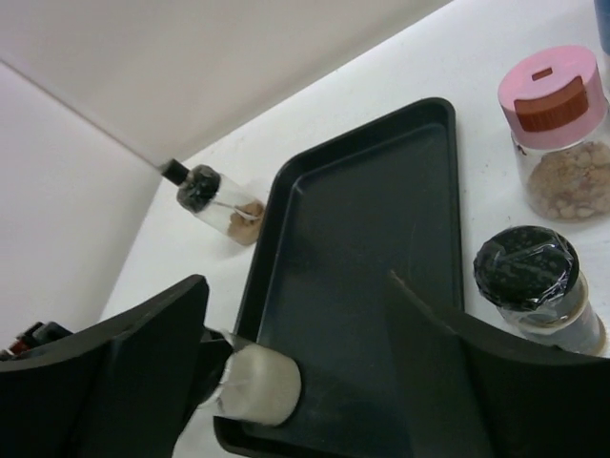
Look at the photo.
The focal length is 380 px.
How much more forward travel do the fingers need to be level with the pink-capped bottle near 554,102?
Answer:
91 millimeters
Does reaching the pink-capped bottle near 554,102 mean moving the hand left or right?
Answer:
Right
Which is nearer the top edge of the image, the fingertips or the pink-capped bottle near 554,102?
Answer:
The pink-capped bottle near 554,102
